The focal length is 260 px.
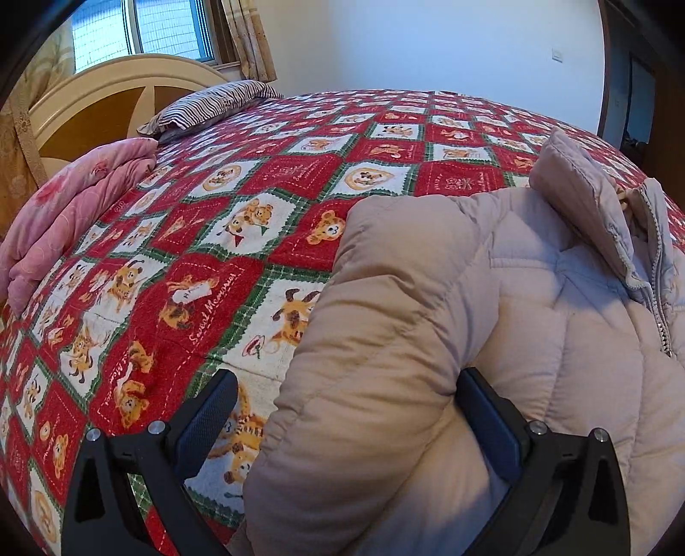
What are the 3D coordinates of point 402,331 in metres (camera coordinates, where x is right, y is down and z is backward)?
(0.018, 0.012, -0.082)

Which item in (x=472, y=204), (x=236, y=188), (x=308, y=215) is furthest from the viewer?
(x=236, y=188)

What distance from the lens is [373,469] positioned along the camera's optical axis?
0.209 feet

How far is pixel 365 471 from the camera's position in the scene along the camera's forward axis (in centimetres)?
6.3

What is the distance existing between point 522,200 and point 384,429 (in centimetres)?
18.0

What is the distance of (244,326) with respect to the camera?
14.8 centimetres

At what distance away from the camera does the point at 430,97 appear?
668mm

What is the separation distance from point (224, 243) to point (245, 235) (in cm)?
1.9

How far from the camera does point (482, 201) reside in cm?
15.8

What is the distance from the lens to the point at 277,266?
7.11 inches

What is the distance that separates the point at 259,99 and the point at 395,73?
981 millimetres

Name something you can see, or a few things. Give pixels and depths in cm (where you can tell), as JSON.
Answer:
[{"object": "bed", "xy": [300, 180], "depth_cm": 25.2}, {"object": "striped pillow", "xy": [213, 103], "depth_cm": 72.3}, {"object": "pink folded blanket", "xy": [72, 214]}, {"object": "headboard", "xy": [107, 97]}]

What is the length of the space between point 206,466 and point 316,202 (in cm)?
21.8

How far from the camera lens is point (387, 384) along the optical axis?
73 millimetres

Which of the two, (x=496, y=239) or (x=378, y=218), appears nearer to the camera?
(x=378, y=218)

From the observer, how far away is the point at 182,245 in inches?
8.18

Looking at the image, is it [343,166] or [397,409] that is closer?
[397,409]

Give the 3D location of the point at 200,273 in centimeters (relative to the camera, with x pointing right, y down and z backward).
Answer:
(-10.9, -1.6, -17.8)
